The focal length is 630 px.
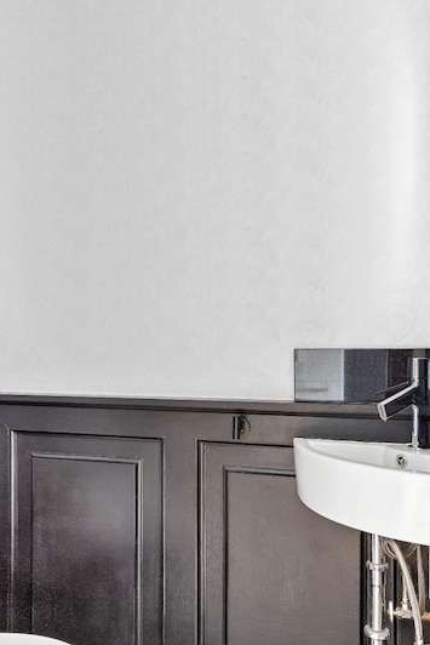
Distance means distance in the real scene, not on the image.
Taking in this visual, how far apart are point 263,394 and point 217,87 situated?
2.78 ft

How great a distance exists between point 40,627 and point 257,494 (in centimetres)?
80

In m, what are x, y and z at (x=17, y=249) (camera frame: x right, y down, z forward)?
(-0.62, -0.22, 1.94)

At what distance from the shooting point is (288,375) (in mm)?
1669

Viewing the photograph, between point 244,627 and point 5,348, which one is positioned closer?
point 244,627

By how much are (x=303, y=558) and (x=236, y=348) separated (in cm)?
58

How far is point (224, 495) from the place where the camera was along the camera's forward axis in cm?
167

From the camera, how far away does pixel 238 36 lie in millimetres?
1755

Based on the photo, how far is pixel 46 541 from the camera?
1.83m

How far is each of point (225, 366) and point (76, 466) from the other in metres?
0.54

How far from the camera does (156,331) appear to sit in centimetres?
178

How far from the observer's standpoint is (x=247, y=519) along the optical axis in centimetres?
165

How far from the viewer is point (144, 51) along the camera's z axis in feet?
6.03

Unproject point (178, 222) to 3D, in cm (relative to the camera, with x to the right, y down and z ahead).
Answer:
(-10, -28, 178)

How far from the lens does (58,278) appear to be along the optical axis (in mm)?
1893

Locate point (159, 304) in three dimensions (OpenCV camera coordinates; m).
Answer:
(-0.16, -0.05, 1.78)

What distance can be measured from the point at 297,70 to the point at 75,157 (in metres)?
0.68

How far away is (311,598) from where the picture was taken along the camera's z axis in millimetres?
1583

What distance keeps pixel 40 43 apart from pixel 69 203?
0.50 metres

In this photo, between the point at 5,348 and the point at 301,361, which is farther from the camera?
the point at 5,348
